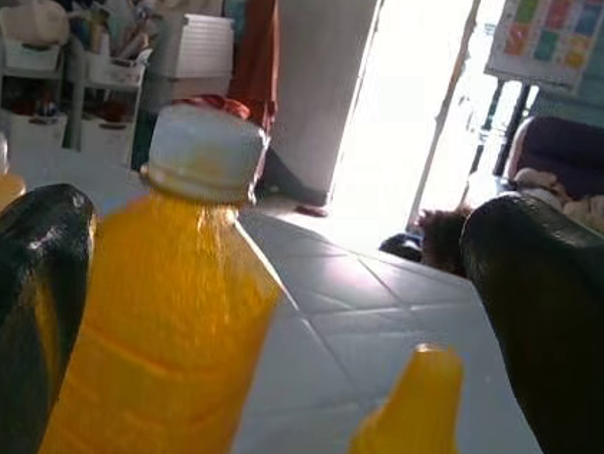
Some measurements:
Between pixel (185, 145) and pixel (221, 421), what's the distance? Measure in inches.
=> about 3.2in
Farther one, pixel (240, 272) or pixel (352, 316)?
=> pixel (352, 316)
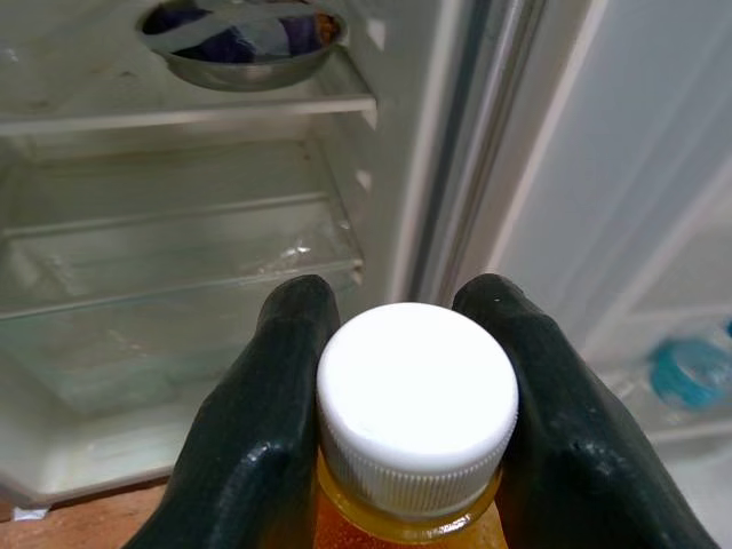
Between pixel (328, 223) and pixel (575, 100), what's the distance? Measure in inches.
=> about 14.0in
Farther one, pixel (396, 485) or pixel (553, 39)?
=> pixel (553, 39)
